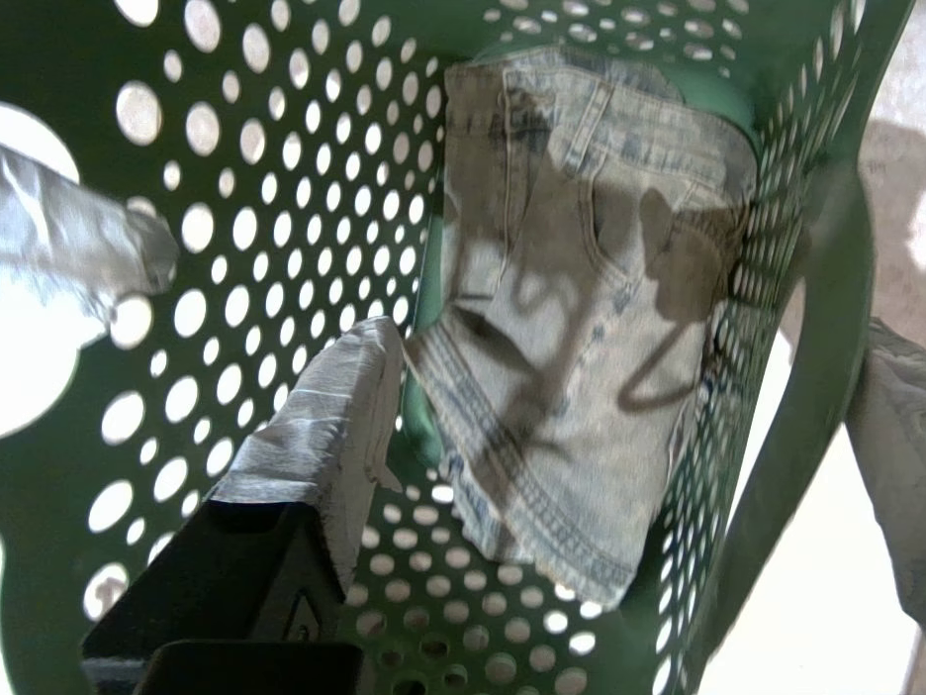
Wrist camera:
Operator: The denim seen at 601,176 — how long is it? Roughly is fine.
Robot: 32 centimetres.
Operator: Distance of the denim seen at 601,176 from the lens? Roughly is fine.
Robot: 39 centimetres.
